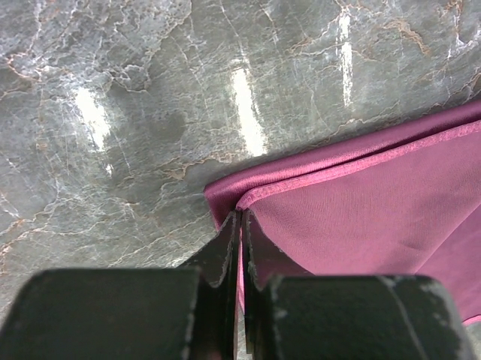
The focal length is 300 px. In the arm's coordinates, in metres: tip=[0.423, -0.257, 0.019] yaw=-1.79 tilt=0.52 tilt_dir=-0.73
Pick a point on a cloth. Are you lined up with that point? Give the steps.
Cloth: pixel (385, 202)
Going straight down, the gripper lands at: (238, 211)
Gap right in the image ≈ 0.092 m
Gap up in the image ≈ -0.006 m (measured in the arm's xy plane; from this camera angle, the point appears above the landing spot)
Image right, in the arm's axes = (cos(yaw), sin(yaw)) = (cos(-1.79), sin(-1.79)) = (-0.217, -0.976)
Image up, in the arm's axes = (-sin(yaw), cos(yaw)) = (0.976, -0.217)
Move = gap right × image right + gap up × image up = 0.092 × (-0.217, -0.976) + (-0.006) × (0.976, -0.217) = (-0.026, -0.088) m
New position = tip + move = (0.423, -0.257) + (-0.026, -0.088) = (0.397, -0.345) m
Length of the move = √((-0.026)² + (-0.088)²) = 0.092 m
Lined up (within 0.02 m)? 0.092 ≥ 0.02, so no
